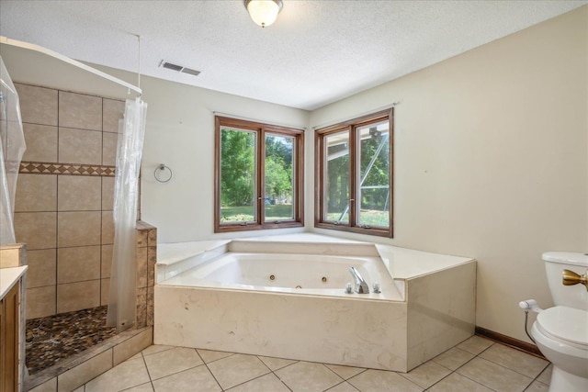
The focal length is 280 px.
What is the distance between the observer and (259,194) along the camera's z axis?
354 cm

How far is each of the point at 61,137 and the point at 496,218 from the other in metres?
3.52

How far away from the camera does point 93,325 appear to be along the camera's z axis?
82.6 inches

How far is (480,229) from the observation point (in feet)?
7.30

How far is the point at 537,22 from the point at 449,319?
2.13m

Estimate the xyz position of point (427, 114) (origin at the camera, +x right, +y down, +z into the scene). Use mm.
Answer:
(1223, -748, 2580)

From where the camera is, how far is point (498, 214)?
2123 millimetres

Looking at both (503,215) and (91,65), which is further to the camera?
(91,65)

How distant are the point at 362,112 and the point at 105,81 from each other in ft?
8.39

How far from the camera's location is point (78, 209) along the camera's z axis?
241cm

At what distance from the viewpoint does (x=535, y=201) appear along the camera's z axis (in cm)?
194

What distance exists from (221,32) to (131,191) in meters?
1.32

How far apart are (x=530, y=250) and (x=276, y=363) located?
6.23 ft

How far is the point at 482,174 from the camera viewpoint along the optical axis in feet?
7.24

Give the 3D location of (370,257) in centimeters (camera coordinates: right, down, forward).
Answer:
(76, 61, 279)

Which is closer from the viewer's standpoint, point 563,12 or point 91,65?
point 563,12

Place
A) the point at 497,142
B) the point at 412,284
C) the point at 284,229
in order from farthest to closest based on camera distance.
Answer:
the point at 284,229 → the point at 497,142 → the point at 412,284

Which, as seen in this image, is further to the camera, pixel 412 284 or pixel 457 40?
pixel 457 40

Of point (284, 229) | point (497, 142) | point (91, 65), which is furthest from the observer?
point (284, 229)

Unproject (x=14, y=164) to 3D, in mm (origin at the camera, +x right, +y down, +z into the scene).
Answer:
(-1449, -162, 1461)

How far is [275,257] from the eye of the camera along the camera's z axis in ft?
9.48

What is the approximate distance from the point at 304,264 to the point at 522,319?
1.74m

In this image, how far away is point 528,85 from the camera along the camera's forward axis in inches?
77.4
